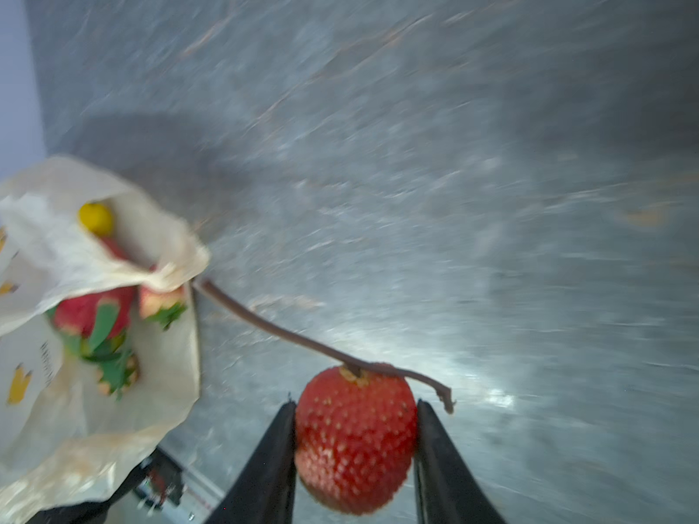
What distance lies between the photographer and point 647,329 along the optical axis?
0.532ft

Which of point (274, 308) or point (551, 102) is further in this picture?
point (274, 308)

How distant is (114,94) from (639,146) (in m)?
0.530

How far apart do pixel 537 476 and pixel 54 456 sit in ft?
1.285

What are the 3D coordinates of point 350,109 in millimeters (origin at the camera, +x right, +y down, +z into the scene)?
(1, -111, 224)

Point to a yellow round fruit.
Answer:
[95,219]

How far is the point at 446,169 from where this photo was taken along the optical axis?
198 mm

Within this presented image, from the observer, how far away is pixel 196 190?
1.083ft

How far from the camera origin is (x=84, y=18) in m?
0.383

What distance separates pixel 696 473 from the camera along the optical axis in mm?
163

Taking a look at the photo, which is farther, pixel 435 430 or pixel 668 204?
pixel 668 204

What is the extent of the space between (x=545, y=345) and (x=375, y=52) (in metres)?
0.219

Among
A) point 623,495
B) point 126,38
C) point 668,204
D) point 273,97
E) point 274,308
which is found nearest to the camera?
point 668,204

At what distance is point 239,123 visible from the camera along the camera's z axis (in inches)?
11.11

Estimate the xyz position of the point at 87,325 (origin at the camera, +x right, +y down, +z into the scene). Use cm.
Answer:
(-32.7, 7.4, 37.3)

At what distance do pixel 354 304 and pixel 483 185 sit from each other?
0.434 ft

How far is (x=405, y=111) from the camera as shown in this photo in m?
0.204

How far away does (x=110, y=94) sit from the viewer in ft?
1.259

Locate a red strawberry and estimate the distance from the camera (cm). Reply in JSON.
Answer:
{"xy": [355, 435], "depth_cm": 7.5}
